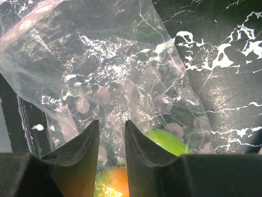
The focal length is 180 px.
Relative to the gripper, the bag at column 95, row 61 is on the left.
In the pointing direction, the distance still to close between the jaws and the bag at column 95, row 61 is 14.1 cm.
